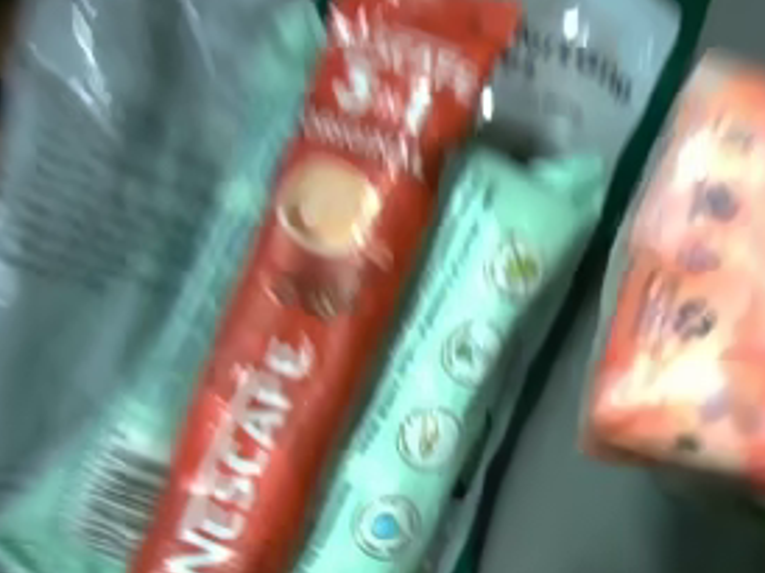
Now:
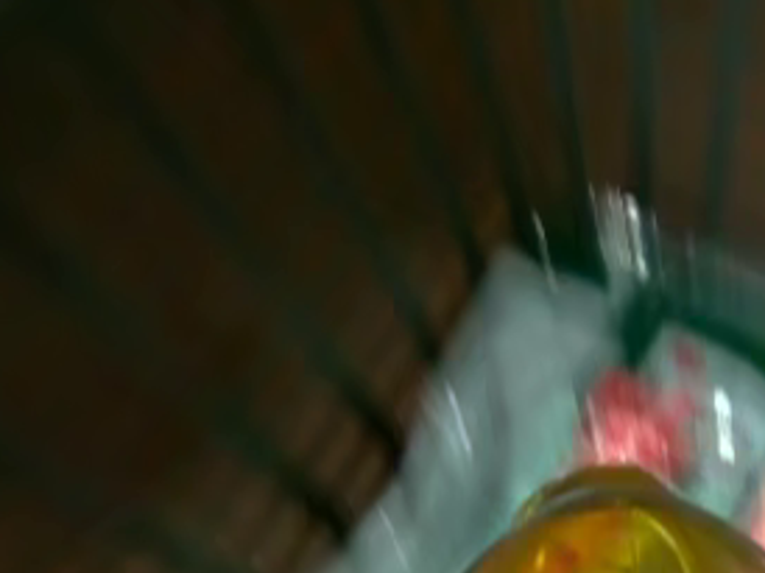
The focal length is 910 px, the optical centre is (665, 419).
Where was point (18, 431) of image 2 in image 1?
out of view
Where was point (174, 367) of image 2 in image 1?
out of view
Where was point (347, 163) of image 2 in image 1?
out of view
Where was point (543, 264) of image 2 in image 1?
out of view
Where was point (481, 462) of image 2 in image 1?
[164, 143]
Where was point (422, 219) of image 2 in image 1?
out of view
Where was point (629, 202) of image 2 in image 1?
out of view
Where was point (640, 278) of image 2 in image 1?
out of view
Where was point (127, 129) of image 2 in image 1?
out of view
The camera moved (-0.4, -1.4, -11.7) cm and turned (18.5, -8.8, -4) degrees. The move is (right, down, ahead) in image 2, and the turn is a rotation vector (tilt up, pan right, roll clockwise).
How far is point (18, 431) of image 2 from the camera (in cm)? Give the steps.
Same point in image 1: out of view, so can't triangulate
Depth by eye ≈ 19.8 cm
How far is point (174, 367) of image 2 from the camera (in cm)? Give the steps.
Same point in image 1: out of view, so can't triangulate
Depth by eye ≈ 23.4 cm
